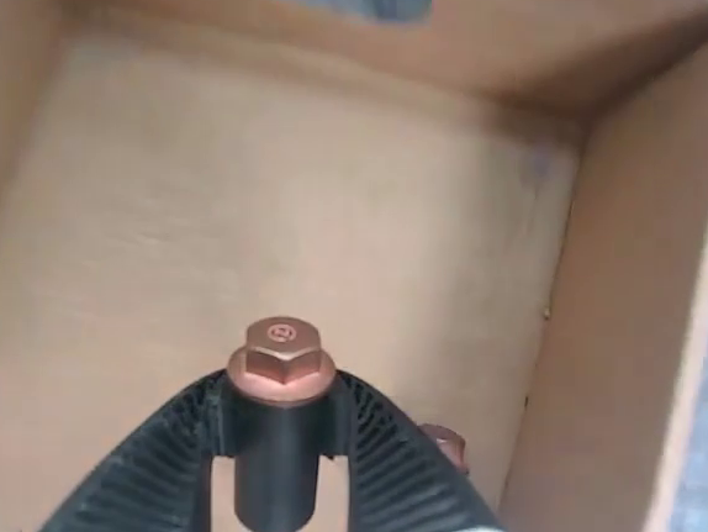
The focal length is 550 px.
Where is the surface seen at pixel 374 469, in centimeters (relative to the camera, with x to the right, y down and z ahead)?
(0.3, 3.4, 9.1)

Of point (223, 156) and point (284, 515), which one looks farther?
point (223, 156)

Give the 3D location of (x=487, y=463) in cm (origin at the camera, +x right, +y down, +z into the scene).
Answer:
(4.1, 6.0, 16.9)

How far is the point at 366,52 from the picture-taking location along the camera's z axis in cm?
17.5

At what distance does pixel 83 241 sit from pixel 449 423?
0.423ft

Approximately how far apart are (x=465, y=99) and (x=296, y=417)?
0.120 meters

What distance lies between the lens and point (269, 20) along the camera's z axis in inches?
6.73

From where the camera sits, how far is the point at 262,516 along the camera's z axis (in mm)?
117

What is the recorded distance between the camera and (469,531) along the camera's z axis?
79 mm

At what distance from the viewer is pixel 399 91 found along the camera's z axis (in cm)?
18.1

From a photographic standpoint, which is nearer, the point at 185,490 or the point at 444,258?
the point at 185,490

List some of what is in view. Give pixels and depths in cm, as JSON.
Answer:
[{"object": "black sleeve", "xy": [274, 469], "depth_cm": 11.2}, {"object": "copper bolt", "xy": [283, 353], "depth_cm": 10.5}]

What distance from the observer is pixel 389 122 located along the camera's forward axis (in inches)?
7.09

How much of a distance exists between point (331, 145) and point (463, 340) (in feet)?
0.245

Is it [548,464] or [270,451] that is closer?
[270,451]

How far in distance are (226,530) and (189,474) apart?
0.325 feet

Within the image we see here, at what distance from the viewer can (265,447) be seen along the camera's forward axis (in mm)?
110

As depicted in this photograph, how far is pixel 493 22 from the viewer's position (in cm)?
14.4
